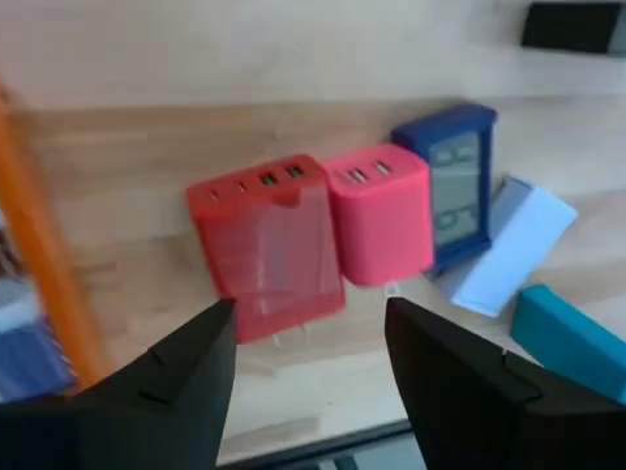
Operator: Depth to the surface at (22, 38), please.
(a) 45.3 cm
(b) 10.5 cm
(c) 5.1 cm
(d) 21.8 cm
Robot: (b) 10.5 cm
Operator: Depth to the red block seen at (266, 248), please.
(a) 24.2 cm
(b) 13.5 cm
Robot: (b) 13.5 cm
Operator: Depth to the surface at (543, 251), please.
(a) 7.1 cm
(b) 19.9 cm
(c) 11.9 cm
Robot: (b) 19.9 cm
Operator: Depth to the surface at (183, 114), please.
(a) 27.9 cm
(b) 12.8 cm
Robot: (b) 12.8 cm
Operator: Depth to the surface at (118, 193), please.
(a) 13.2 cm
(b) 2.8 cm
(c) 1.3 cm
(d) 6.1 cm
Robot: (a) 13.2 cm
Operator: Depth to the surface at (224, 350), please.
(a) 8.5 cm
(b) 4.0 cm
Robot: (a) 8.5 cm
